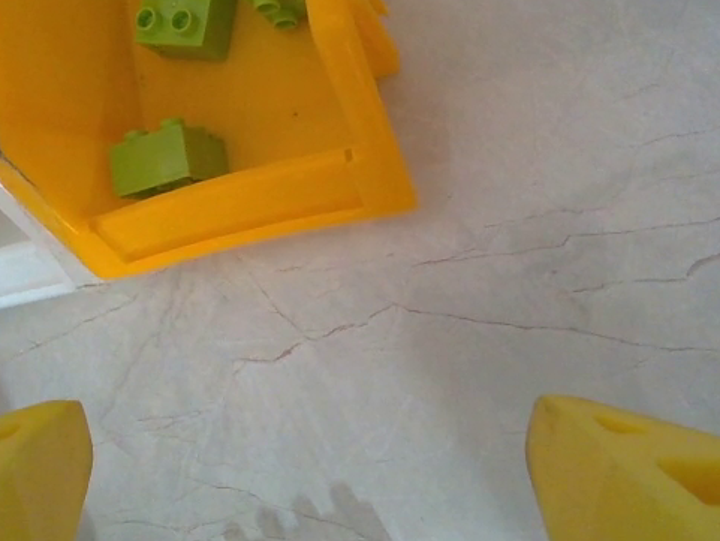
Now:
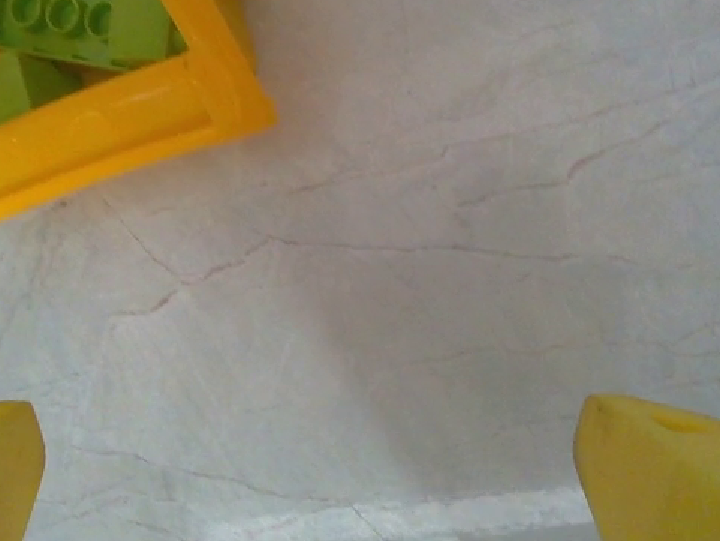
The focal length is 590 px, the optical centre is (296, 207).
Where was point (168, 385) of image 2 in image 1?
[285, 431]
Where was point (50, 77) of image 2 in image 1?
[204, 146]
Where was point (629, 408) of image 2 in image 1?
on the gripper
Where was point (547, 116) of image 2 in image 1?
[668, 216]
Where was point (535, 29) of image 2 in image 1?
[660, 136]
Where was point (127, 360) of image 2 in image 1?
[248, 403]
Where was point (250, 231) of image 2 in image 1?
[374, 296]
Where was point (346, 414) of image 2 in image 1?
[457, 475]
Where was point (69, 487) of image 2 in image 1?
[182, 516]
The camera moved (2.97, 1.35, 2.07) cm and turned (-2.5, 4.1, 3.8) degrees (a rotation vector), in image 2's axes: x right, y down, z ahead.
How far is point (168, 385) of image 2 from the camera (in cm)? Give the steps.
Same point in image 1: (285, 431)
Lens distortion: small
Corrected for the turn = (285, 431) rotated by (2.5, -4.1, -3.8) degrees = (257, 404)
Disparity in x = 257 - 168 = 89 px
Pixels from centre = 257 - 296 = -39 px
Depth = (focal length * move right - pixels from centre * move ahead) / disparity = (590 * 2.97 - (-39) * 2.07) / 89 = (1752.3 - (-80.73)) / 89 = 1833.03 / 89 = 20.6 cm
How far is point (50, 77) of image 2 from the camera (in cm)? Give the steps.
Same point in image 1: (204, 146)
Lens distortion: small
Corrected for the turn = (204, 146) rotated by (2.5, -4.1, -3.8) degrees = (155, 127)
Disparity in x = 155 - 50 = 105 px
Pixels from centre = 155 - 296 = -141 px
Depth = (focal length * move right - pixels from centre * move ahead) / disparity = (590 * 2.97 - (-141) * 2.07) / 105 = (1752.3 - (-291.87)) / 105 = 2044.17 / 105 = 19.5 cm
